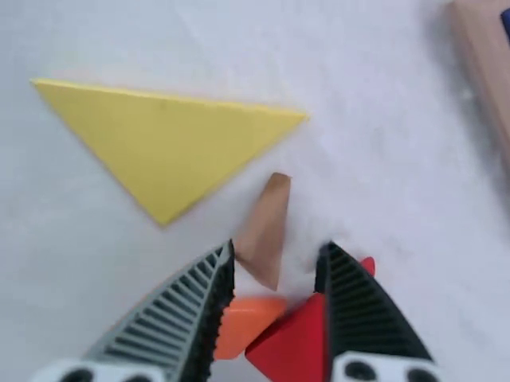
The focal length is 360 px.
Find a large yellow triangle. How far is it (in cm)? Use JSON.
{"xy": [170, 147], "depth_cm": 13.1}
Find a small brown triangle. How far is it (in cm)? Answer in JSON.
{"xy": [263, 226], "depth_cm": 12.8}
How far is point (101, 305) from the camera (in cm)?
16.7
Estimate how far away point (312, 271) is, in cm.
14.6
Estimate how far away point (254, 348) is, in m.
0.152
